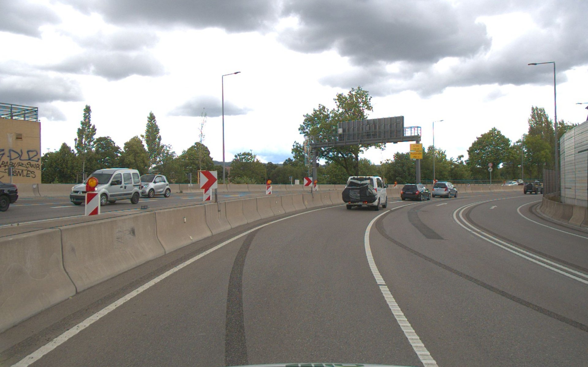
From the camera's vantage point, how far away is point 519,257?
11.3 meters

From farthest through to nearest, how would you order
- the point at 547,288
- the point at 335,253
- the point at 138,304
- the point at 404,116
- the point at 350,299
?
the point at 404,116 > the point at 335,253 > the point at 547,288 > the point at 350,299 > the point at 138,304

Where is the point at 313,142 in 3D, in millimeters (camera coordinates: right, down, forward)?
(2227, -5521, 75911)

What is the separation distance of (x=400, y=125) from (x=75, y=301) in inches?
2140

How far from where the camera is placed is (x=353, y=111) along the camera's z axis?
76144 millimetres

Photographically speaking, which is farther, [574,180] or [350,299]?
[574,180]

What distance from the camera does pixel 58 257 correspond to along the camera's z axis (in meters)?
6.23

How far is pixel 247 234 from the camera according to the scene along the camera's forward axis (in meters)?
14.1

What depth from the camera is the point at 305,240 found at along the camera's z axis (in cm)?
1327

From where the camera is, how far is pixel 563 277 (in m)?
8.88

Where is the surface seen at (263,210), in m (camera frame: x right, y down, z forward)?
(-1.43, 1.14, 19.92)

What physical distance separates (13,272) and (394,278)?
220 inches

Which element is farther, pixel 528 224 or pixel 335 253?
pixel 528 224

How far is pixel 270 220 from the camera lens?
61.8 ft

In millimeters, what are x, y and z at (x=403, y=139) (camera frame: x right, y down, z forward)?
(11871, -4389, 55859)

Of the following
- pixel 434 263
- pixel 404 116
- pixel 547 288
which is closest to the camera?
pixel 547 288

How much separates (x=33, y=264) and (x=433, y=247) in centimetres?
947

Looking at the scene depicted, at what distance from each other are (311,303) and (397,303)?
1.13 meters

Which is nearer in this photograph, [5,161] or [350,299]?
[350,299]

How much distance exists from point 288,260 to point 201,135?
130ft

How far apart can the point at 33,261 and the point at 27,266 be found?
0.10m

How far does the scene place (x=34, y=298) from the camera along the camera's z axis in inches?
214

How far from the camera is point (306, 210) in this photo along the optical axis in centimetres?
2532
